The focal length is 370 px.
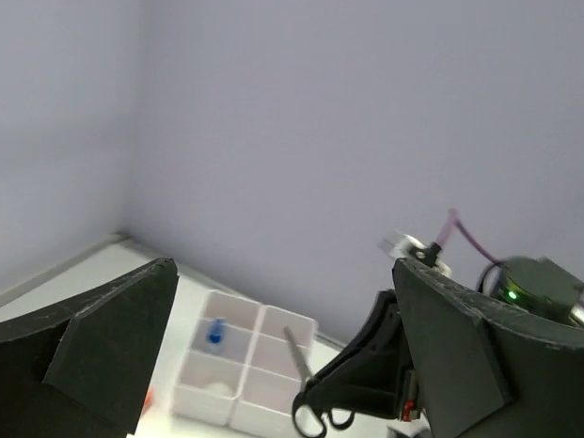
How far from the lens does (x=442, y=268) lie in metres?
0.314

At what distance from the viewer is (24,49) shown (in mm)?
537

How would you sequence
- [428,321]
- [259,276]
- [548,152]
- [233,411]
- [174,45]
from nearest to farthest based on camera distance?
[428,321]
[233,411]
[548,152]
[174,45]
[259,276]

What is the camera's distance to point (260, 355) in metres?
0.612

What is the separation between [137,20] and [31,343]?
0.788 metres

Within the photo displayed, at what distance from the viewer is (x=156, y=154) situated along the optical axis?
83.8cm

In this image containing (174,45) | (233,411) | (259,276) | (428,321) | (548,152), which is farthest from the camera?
(259,276)

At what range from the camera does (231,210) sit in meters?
0.823

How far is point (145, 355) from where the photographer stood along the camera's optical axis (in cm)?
12.2

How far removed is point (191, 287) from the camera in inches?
32.44

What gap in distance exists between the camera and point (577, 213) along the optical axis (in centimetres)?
60.4

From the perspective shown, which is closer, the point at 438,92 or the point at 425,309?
the point at 425,309

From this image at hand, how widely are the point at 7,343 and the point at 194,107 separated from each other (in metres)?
0.761

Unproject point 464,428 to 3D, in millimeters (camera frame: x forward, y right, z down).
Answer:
(88, 42, 52)

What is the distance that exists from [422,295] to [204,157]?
737 millimetres

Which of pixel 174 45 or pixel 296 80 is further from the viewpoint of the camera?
pixel 174 45

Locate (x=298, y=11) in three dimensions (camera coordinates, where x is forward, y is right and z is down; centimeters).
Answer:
(64.0, 1.2, -36.0)

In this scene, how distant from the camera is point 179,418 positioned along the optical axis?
55.7cm

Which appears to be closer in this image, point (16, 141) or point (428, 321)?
point (428, 321)

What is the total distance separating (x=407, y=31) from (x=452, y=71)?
0.324 feet

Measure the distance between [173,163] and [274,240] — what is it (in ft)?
0.936

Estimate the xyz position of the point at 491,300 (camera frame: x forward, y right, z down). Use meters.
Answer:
(0.095, 0.053, 0.021)

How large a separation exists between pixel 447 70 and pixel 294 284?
520 mm
